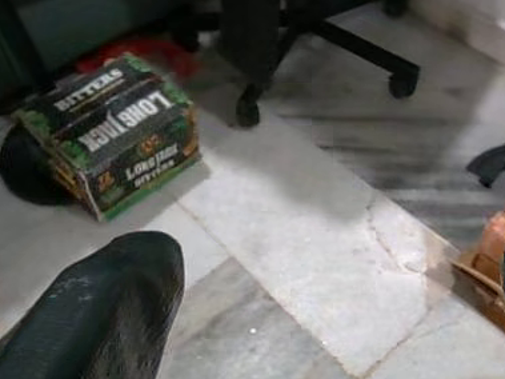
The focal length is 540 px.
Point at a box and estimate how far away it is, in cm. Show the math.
Pixel: (115, 131)
Endpoints: (53, 171), (175, 87)
Span in the image = √((175 - 53)² + (171 - 87)²) = 148 px
Actual span ≈ 25.0 cm
Distance from the camera = focal length × actual span / span in the image = 540 × 25.0 / 148 = 91.2 cm
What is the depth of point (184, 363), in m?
0.813
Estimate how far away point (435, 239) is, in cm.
93.5
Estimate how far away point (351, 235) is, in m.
0.945
